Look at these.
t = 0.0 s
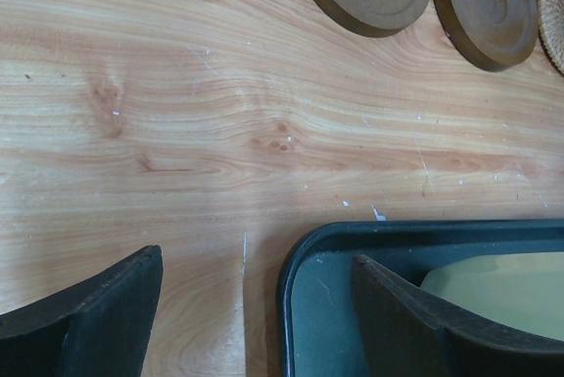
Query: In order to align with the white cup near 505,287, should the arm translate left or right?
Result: right
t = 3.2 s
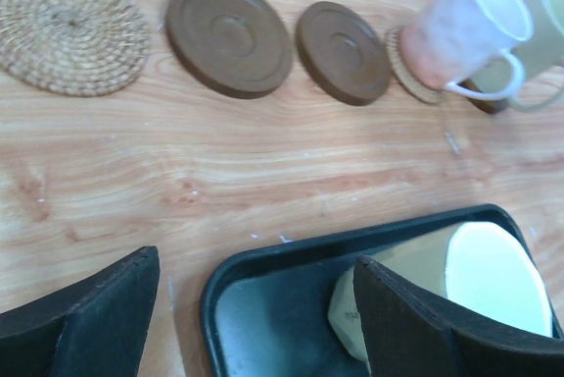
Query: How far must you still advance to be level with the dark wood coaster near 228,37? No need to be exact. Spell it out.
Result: twenty-two centimetres
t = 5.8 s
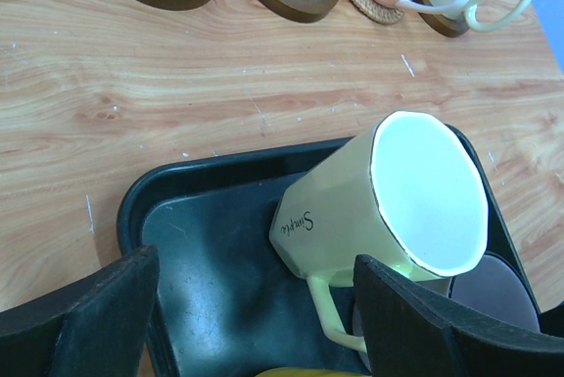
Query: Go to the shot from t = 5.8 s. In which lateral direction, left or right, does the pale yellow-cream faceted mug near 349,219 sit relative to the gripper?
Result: right
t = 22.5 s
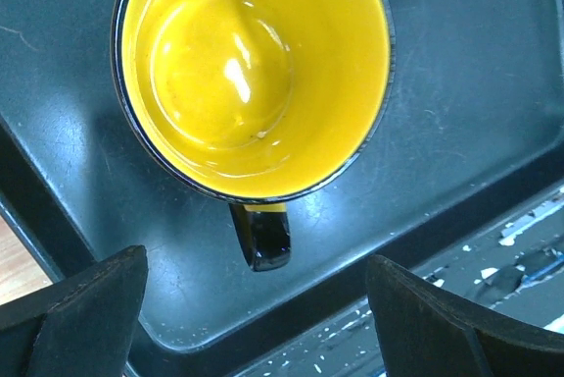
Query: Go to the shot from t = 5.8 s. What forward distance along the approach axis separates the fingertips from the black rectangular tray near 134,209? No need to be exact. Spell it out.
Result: five centimetres
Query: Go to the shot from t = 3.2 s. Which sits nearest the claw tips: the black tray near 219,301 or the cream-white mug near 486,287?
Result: the black tray
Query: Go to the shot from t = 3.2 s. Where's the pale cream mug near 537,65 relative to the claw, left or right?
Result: right
